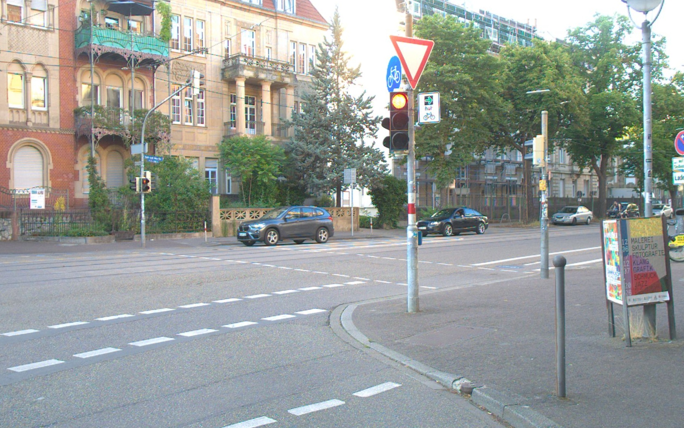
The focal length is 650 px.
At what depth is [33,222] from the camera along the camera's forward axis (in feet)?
99.7

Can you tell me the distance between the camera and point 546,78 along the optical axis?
145 ft

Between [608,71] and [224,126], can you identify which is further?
[608,71]

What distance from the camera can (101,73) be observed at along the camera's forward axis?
3487 centimetres

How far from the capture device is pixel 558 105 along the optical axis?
144ft

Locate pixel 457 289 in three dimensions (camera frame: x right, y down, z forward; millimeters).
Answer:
(2200, 1365, 12447)

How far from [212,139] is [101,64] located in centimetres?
786

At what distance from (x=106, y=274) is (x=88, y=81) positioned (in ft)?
73.1

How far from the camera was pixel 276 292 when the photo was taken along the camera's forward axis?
12.0 meters

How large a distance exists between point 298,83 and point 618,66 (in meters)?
25.8

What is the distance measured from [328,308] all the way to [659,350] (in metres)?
4.94

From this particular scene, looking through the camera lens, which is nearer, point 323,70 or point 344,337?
point 344,337

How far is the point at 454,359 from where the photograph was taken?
6480 mm

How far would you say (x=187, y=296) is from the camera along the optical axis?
11384 millimetres

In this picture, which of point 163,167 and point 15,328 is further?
point 163,167

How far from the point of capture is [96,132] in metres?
32.6

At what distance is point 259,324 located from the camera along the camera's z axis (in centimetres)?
869

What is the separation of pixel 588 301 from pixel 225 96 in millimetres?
33654

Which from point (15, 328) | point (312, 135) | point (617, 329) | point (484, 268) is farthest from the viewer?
point (312, 135)

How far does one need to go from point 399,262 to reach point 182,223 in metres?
16.9

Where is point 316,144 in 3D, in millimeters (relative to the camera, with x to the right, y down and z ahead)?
(-1545, -3995, 39082)

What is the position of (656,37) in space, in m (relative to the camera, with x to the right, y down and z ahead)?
(3.39, -1.81, 7.05)

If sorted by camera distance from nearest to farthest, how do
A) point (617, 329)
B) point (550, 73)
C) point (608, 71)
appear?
point (617, 329), point (550, 73), point (608, 71)
